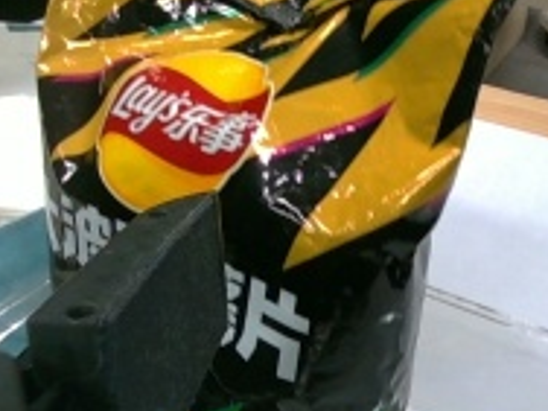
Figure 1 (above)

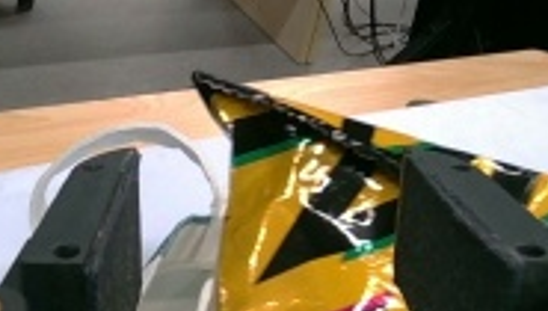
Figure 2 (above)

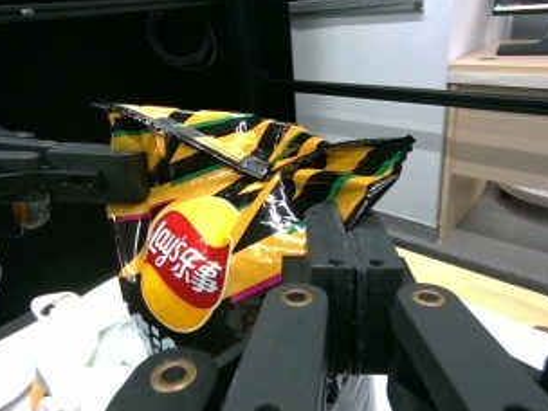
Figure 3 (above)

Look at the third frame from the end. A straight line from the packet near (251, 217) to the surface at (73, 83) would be 8.0 cm long.
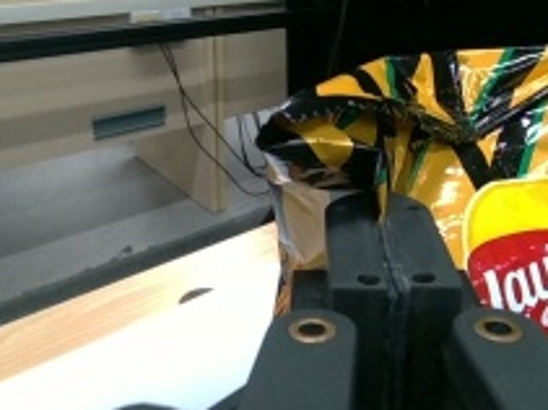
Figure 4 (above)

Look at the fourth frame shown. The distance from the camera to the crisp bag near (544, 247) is 14.5 cm.
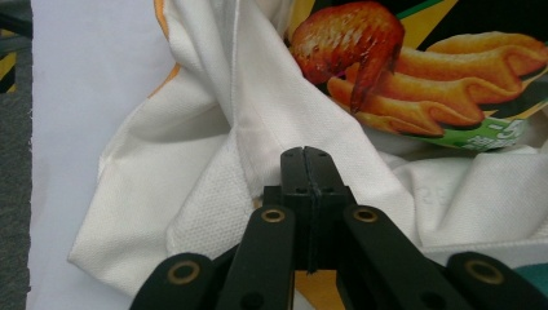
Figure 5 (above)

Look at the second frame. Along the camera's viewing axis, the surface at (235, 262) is 15.0 cm out.
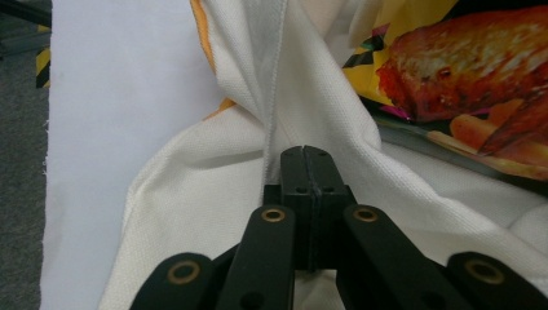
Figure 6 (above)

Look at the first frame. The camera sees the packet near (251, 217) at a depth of 14.6 cm.
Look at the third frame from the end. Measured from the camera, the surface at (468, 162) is 15.0 cm away.
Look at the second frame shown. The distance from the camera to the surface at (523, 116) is 58.9 cm.
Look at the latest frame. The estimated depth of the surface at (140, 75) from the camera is 15.6 cm.
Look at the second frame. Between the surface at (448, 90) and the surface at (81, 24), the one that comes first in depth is the surface at (448, 90).
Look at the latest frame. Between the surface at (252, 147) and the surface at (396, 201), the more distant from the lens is the surface at (252, 147).
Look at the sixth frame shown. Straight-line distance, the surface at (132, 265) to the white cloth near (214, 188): 3.8 cm.
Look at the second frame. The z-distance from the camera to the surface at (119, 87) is 162.5 cm.
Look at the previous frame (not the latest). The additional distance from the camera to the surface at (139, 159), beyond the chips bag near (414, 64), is 4.0 cm.
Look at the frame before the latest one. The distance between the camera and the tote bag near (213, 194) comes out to 9.3 cm.
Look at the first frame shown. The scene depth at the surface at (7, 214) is 33.2 cm.
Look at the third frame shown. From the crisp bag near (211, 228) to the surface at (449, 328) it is 11.4 cm.
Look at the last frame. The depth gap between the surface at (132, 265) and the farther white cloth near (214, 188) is 2.1 cm.
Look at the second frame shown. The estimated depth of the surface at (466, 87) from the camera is 65.2 cm.
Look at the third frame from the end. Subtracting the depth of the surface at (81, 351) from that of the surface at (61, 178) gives 161.0 cm.
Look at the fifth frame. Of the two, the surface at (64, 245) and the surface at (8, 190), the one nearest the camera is the surface at (64, 245).
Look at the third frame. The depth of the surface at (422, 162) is 154.2 cm.
